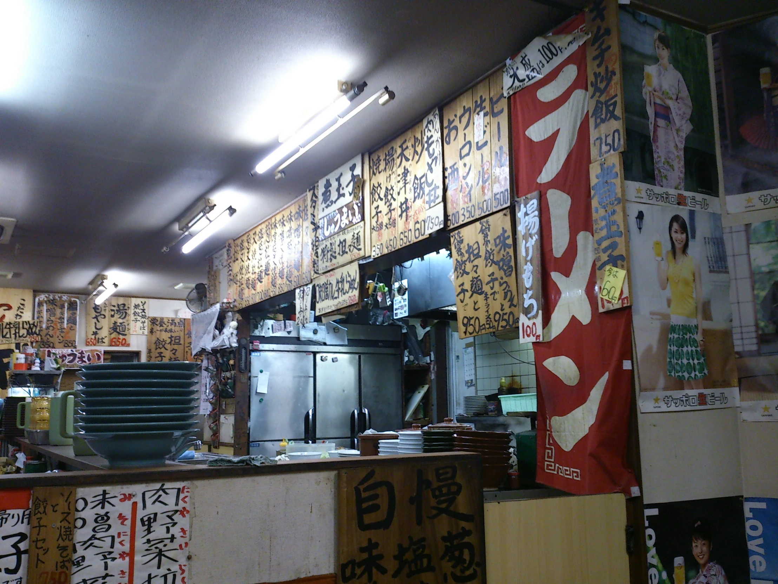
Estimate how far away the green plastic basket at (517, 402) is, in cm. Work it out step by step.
Endpoints: (501, 405), (536, 402)
Physical size ~ 30.3 cm
Size in pixels = sqrt((536 - 501)**2 + (405 - 402)**2) = 35 px
Focal length ~ 630 px
Distance = focal length * physical size / size in pixels = 630 * 30.3 / 35 = 545.4 cm
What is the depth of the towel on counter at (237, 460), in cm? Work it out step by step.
Endpoints: (207, 461), (275, 460)
Physical size ~ 20.2 cm
Size in pixels = sqrt((275 - 207)**2 + (461 - 460)**2) = 68 px
Distance = focal length * physical size / size in pixels = 630 * 20.2 / 68 = 187.1 cm
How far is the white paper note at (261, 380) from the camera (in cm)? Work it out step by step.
Endpoints: (263, 370), (261, 394)
Physical size ~ 28.1 cm
Size in pixels = sqrt((263 - 261)**2 + (394 - 370)**2) = 24 px
Distance = focal length * physical size / size in pixels = 630 * 28.1 / 24 = 737.6 cm
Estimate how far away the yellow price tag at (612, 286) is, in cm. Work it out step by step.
Endpoints: (616, 267), (607, 302)
Physical size ~ 16.7 cm
Size in pixels = sqrt((616 - 607)**2 + (302 - 267)**2) = 36 px
Distance = focal length * physical size / size in pixels = 630 * 16.7 / 36 = 292.2 cm
